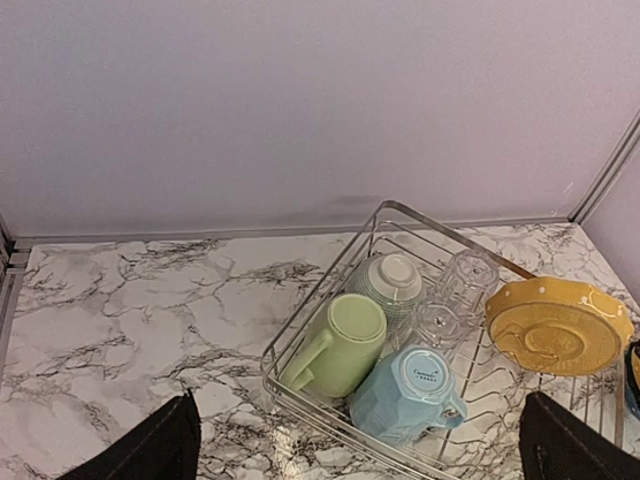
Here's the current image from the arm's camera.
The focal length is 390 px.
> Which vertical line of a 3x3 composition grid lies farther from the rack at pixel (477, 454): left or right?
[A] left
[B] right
A
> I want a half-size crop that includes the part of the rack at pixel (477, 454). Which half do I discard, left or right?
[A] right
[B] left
B
